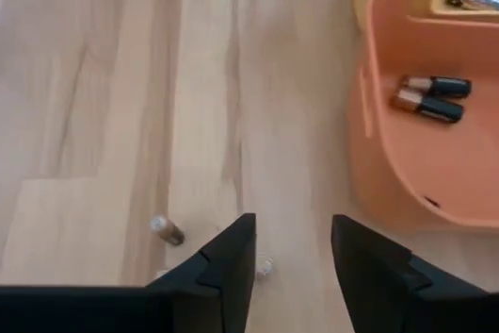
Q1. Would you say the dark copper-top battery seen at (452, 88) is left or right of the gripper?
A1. right

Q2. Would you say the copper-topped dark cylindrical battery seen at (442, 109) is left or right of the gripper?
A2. right

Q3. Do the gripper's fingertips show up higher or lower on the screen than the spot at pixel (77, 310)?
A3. higher

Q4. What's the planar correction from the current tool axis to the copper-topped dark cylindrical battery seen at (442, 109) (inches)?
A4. 4.4 to the right / 0.9 up

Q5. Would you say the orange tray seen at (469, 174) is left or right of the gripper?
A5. right

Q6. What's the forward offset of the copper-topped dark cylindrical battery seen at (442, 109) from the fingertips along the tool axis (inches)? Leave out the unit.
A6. 4.6

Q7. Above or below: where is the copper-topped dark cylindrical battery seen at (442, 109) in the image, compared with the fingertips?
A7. above

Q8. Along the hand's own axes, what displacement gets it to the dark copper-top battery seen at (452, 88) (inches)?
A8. 4.8 to the right / 1.4 up / 5.1 forward

